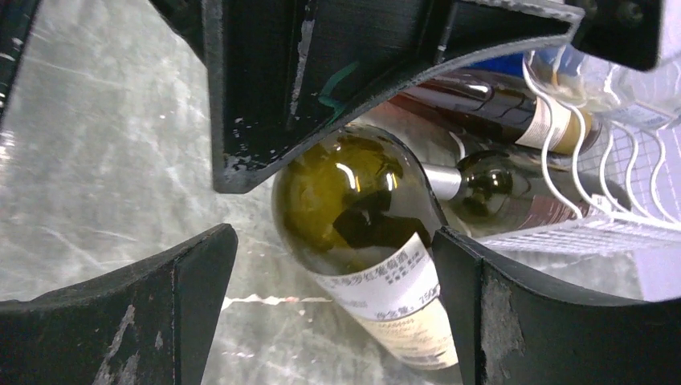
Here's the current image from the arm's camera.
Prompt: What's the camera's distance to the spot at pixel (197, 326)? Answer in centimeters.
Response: Seen from the camera, the spot at pixel (197, 326) lies at a depth of 11.4 centimeters.

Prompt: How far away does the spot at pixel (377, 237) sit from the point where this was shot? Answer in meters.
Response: In this image, the depth of the spot at pixel (377, 237) is roughly 0.148 meters.

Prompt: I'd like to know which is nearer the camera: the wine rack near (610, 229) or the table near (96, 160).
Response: Of the two, the wine rack near (610, 229) and the table near (96, 160), the one nearest the camera is the table.

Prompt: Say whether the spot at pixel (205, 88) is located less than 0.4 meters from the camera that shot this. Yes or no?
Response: yes

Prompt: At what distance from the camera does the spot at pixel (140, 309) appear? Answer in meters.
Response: The distance from the camera to the spot at pixel (140, 309) is 0.083 meters.

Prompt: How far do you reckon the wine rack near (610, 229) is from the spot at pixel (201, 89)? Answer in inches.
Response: The Euclidean distance from the wine rack near (610, 229) to the spot at pixel (201, 89) measures 12.9 inches.

